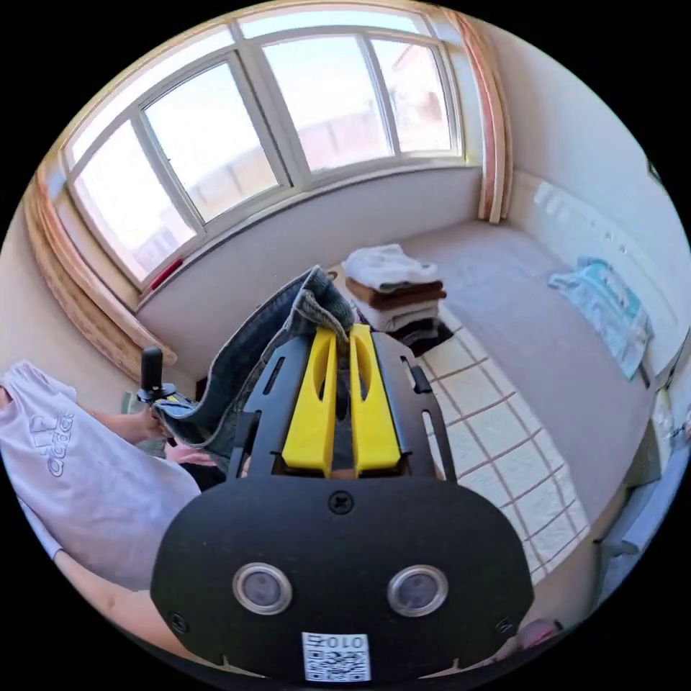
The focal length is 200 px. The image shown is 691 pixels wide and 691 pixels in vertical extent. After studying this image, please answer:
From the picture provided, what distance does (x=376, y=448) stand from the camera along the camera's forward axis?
0.210ft

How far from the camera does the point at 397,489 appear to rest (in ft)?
0.155

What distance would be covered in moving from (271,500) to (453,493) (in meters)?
0.051

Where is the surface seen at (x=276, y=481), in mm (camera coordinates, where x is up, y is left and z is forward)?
(-36, 19, 49)

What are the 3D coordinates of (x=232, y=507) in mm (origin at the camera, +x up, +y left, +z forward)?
(-43, 31, 41)

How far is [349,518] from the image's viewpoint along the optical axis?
42mm

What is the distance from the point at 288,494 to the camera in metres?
0.046

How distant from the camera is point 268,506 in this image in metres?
0.043

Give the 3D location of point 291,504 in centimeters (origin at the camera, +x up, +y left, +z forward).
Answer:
(-4.0, 1.4, 4.4)

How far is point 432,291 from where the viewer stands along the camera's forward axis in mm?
679

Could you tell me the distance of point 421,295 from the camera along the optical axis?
0.689 metres

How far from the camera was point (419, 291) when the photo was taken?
0.690 metres

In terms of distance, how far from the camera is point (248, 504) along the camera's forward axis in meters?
0.043
